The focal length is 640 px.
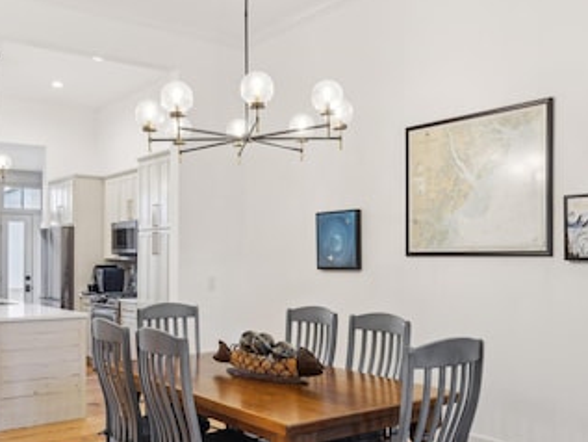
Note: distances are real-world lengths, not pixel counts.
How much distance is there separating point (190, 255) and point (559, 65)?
3259 millimetres

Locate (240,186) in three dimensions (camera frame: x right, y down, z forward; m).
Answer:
(-0.50, -0.31, 5.91)

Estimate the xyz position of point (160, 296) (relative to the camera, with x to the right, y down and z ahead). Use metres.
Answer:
(-1.36, 0.77, 6.41)

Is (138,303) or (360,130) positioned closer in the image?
(360,130)

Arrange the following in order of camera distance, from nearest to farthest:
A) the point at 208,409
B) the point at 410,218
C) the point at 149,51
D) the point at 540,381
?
the point at 208,409 → the point at 540,381 → the point at 410,218 → the point at 149,51

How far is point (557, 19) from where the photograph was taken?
372cm

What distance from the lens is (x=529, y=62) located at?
12.6 ft

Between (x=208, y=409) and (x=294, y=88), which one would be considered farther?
(x=294, y=88)

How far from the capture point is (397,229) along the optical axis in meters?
4.53

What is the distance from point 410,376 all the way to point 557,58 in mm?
2303

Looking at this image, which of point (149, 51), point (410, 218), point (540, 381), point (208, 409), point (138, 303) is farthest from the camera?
point (138, 303)

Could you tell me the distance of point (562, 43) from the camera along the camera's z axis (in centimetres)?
369

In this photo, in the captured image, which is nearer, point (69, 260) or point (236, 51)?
point (236, 51)

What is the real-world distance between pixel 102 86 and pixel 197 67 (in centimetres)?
205

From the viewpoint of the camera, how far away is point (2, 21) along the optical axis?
4624 mm

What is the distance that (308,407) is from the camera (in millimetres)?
2521

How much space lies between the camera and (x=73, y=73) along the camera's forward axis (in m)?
6.77

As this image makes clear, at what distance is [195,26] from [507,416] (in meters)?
3.90

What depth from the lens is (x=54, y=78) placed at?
6965 mm

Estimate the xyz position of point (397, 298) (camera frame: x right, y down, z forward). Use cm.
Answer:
(72, 54, 451)

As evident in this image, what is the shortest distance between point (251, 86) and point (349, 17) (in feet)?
7.39

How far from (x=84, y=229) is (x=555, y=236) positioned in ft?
18.9

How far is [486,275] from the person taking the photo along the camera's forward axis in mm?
3966
